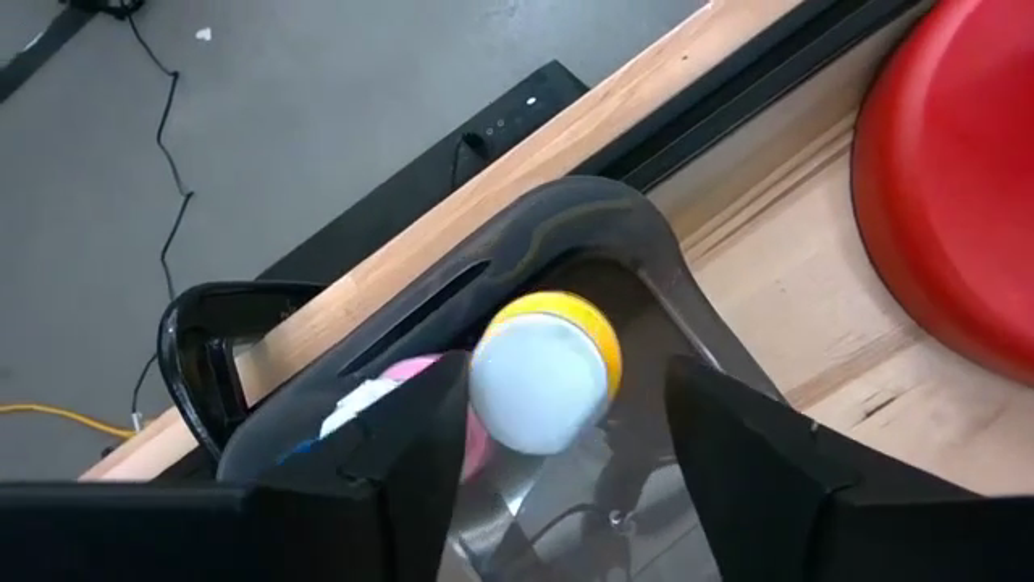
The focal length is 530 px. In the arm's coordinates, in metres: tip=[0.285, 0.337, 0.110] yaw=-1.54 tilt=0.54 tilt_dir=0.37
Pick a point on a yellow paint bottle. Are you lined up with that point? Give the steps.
Yellow paint bottle: pixel (543, 371)
Where the gripper would land: (568, 386)
Gap right in the image ≈ -0.002 m
Gap up in the image ≈ 0.003 m
Image right, in the arm's axes = (cos(yaw), sin(yaw)) = (cos(-1.54), sin(-1.54)) = (0.031, -1.000)
Image up, in the arm's axes = (-sin(yaw), cos(yaw)) = (1.000, 0.031)
Move = gap right × image right + gap up × image up = -0.002 × (0.031, -1.000) + 0.003 × (1.000, 0.031) = (0.003, 0.002) m
Target = tip + move = (0.285, 0.337) + (0.003, 0.002) = (0.288, 0.339) m
Distance to move = √(0.003² + 0.002²) = 0.004 m
Lined up (within 0.02 m)? 0.004 < 0.02, so yes
